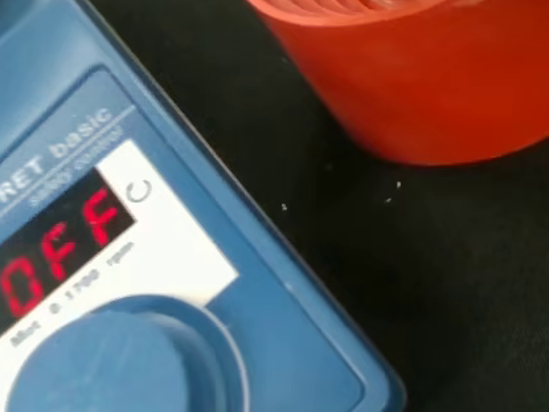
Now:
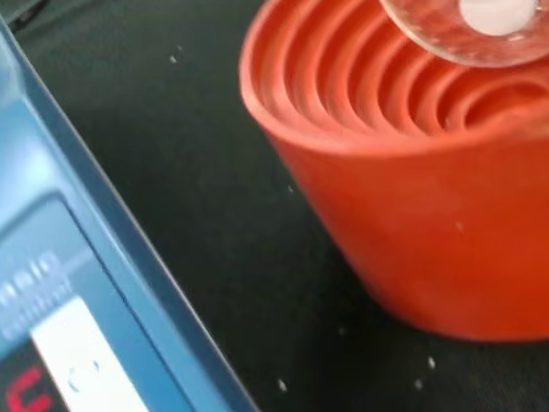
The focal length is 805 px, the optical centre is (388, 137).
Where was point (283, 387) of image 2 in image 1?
[285, 208]
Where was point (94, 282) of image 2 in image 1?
[139, 127]
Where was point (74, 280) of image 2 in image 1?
[124, 126]
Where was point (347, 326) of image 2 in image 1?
[334, 164]
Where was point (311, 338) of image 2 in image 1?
[307, 174]
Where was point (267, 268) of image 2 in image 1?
[269, 124]
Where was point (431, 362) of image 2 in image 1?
[399, 184]
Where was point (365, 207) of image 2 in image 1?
[339, 66]
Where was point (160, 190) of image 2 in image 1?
[174, 66]
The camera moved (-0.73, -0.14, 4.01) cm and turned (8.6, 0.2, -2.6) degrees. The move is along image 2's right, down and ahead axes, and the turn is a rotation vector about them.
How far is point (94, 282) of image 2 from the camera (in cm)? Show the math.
Match in image 1: (139, 127)
Lens distortion: small
With the camera's turn undone = (139, 127) rotated by (-8.6, -0.2, 2.6) degrees = (132, 237)
Parallax in y = 237 − 282 = -45 px
Pixels from centre = 237 − 137 = 100 px
Depth = (focal length × move down − pixels from centre × move ahead) / parallax = (805 × (-0.14) − 100 × 4.01) / (-45) = (-112.7 − 401) / (-45) = -513.7 / (-45) = 11.4 cm
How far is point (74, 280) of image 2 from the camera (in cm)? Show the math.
Match in image 1: (124, 126)
Lens distortion: small
With the camera's turn undone = (124, 126) rotated by (-8.6, -0.2, 2.6) degrees = (117, 235)
Parallax in y = 235 − 280 = -45 px
Pixels from centre = 235 − 137 = 98 px
Depth = (focal length × move down − pixels from centre × move ahead) / parallax = (805 × (-0.14) − 98 × 4.01) / (-45) = (-112.7 − 392.98) / (-45) = -505.68 / (-45) = 11.2 cm
